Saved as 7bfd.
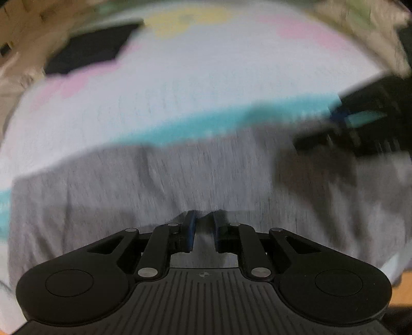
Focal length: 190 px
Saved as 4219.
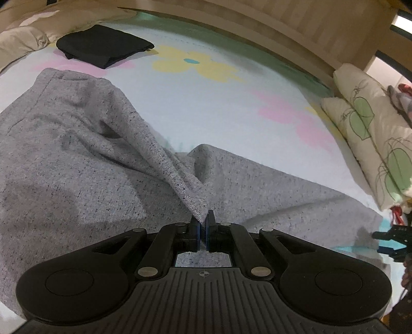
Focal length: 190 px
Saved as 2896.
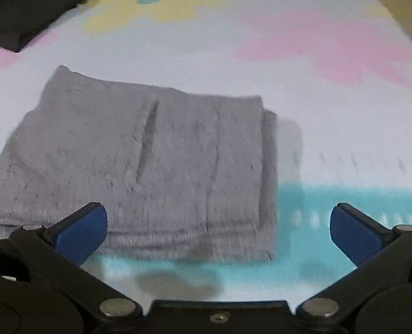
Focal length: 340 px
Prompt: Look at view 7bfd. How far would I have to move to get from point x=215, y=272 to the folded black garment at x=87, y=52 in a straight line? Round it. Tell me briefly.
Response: Best guess: 0.47m.

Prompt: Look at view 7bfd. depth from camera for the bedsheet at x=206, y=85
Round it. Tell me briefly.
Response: Somewhere near 0.25m.

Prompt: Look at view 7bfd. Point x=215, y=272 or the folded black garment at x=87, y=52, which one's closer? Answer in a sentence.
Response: Point x=215, y=272 is nearer.

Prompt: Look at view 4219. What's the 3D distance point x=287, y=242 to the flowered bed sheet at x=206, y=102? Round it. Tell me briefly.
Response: Around 0.35m, point to point.

